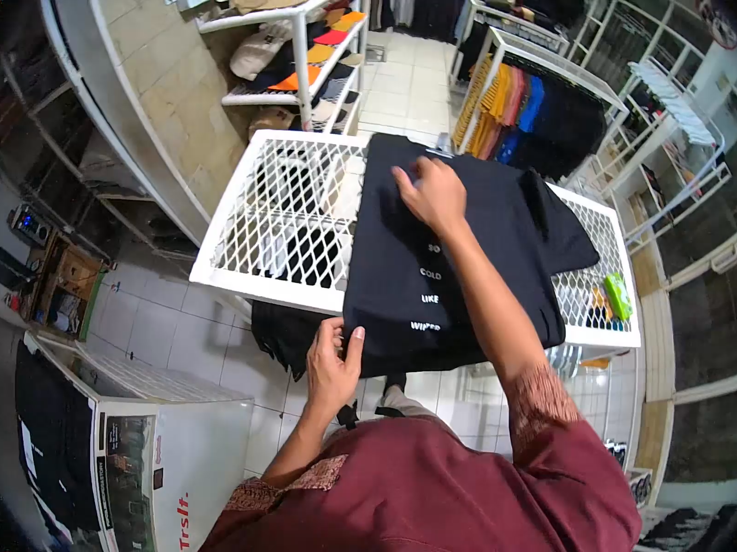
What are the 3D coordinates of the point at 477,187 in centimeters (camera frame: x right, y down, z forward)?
(23.3, -19.0, 55.4)

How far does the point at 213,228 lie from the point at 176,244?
26.65 inches

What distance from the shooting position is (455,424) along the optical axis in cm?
132.2

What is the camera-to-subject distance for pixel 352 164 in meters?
0.556

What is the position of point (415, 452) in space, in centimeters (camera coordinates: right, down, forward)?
(5.7, 22.0, 30.0)

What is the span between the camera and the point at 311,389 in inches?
14.94

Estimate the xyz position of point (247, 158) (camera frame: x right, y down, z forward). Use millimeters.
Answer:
(-269, -260, 548)

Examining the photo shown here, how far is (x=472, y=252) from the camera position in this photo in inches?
14.69

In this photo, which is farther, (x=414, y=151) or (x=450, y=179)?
(x=414, y=151)

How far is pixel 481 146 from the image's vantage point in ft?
5.550

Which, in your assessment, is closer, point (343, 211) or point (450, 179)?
point (450, 179)

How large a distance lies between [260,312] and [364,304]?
35.2 cm

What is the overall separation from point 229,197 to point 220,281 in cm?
17.7

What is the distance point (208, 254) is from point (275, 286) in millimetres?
153

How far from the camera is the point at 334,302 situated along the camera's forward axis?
1.467 feet

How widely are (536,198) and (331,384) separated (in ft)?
1.735

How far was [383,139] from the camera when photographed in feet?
1.845

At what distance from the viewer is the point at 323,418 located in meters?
0.360

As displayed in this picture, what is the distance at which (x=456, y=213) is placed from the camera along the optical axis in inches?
15.42

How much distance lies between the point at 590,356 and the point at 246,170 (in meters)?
1.013
